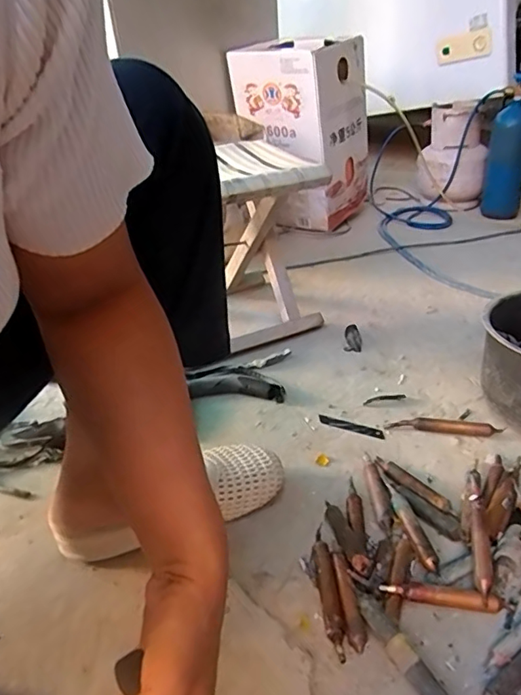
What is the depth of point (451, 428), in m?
0.731
